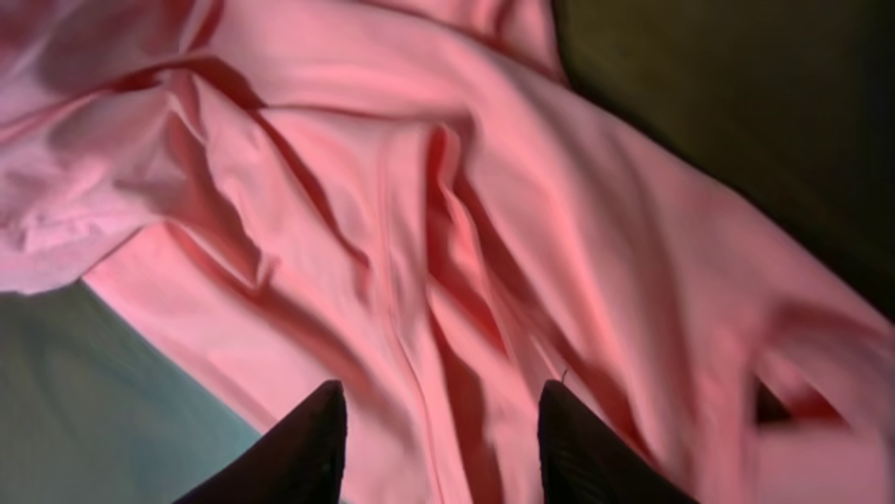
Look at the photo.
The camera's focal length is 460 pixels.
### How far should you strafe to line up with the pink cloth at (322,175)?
6.0 centimetres to the left

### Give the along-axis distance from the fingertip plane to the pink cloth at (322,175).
roughly 14.6 centimetres

